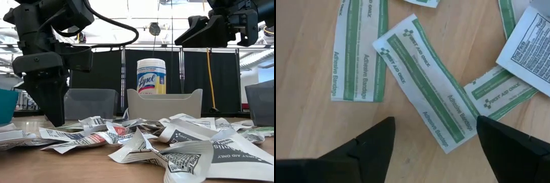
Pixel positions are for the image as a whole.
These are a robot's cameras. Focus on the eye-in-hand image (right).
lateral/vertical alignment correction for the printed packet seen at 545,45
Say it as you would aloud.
Right by seventy-two millimetres and up by forty-eight millimetres.
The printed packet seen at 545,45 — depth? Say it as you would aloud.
One hundred six millimetres.
